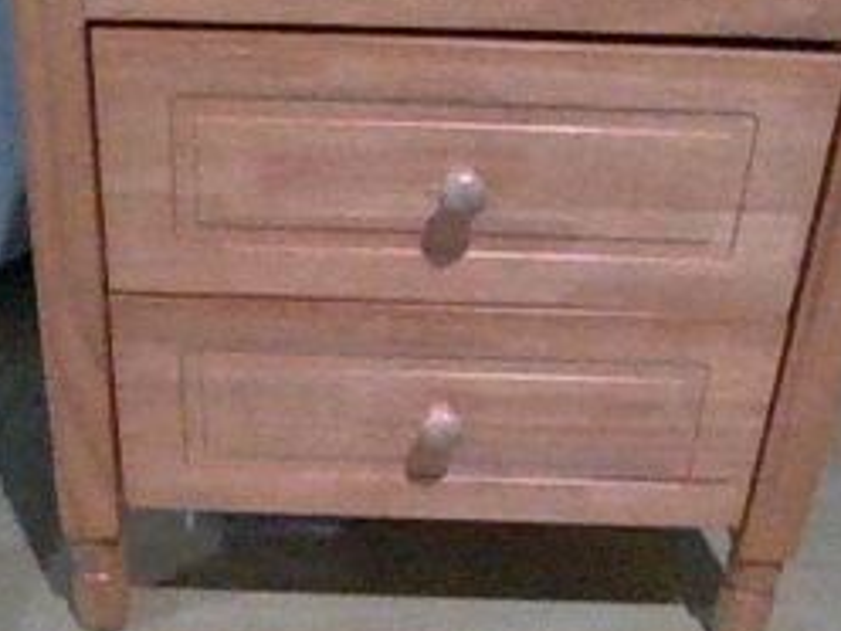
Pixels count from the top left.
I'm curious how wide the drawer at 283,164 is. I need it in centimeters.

Something like 13.3 cm.

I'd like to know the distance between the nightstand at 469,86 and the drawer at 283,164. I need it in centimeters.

Looks like 10.0 cm.

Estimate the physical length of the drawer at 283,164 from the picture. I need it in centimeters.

I'd put the drawer at 283,164 at 36.0 cm.

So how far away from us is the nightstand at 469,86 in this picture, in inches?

About 25.9 in from the camera.

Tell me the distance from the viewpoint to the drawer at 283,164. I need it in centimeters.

Depth: 67.8 cm.

